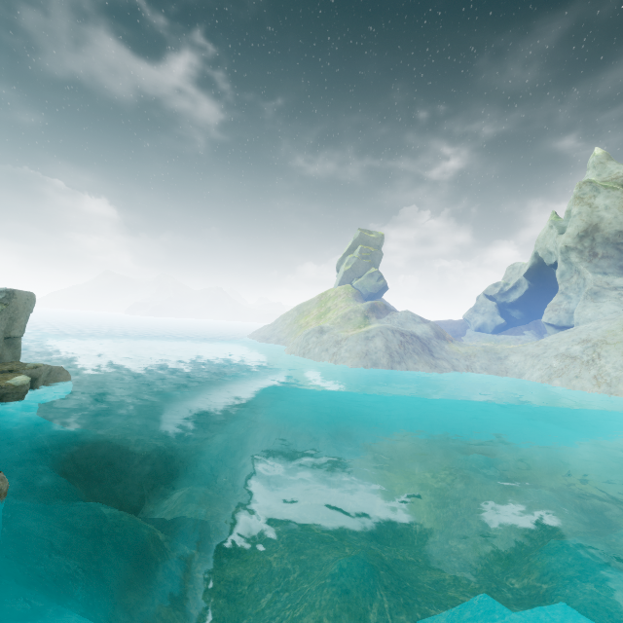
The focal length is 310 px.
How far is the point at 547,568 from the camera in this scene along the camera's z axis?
1166 cm

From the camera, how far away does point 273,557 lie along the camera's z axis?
46.1 ft

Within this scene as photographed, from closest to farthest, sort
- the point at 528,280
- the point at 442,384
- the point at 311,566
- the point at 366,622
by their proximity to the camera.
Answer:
the point at 366,622 → the point at 311,566 → the point at 442,384 → the point at 528,280

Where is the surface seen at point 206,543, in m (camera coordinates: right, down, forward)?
(-5.04, 11.18, 15.00)

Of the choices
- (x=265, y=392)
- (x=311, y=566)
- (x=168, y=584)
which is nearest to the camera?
(x=168, y=584)

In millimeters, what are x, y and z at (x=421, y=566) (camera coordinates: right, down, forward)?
(5234, 12060, 14758)

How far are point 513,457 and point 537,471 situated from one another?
149 cm

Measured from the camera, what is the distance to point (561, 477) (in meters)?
20.4

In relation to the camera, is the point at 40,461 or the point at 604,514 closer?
the point at 40,461

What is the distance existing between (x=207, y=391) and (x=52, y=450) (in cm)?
2042

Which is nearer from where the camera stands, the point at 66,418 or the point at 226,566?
the point at 226,566

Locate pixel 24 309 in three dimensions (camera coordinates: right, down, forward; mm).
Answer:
(-17960, -152, 19516)

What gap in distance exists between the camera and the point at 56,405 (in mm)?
37938

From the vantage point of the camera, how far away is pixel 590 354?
2989 centimetres

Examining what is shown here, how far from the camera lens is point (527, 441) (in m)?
22.8

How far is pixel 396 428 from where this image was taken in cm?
2569

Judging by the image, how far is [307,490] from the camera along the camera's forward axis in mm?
21391

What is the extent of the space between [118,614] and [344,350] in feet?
94.6

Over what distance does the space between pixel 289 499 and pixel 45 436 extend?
1508 cm

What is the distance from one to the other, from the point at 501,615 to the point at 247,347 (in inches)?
2075

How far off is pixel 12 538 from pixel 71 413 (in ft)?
118

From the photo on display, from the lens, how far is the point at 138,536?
39.4ft

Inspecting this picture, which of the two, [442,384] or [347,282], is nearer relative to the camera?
[442,384]
